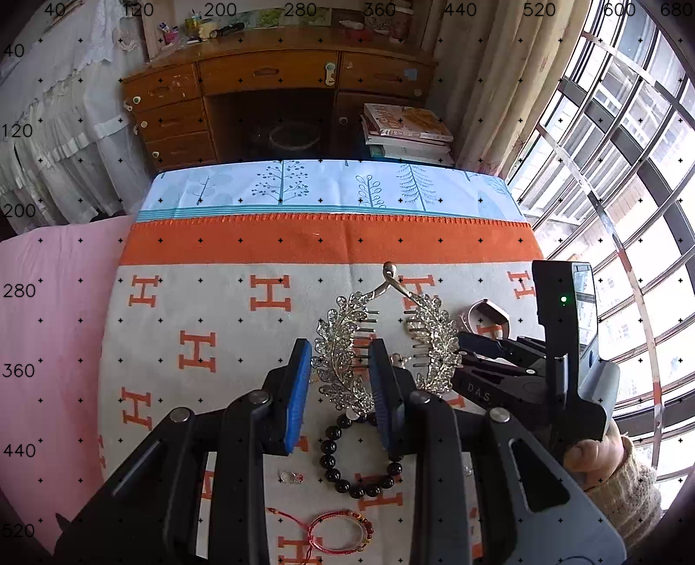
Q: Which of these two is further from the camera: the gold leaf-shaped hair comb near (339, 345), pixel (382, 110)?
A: pixel (382, 110)
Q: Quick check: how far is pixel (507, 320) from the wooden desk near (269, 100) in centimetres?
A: 106.7
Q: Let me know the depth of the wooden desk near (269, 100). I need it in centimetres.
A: 87.3
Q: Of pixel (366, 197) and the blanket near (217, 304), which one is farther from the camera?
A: pixel (366, 197)
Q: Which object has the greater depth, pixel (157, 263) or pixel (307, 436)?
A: pixel (157, 263)
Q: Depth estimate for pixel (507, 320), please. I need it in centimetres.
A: 27.7
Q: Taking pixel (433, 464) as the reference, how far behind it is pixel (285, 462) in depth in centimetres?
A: 16.1
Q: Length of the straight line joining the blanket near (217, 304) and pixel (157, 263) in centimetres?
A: 11.6
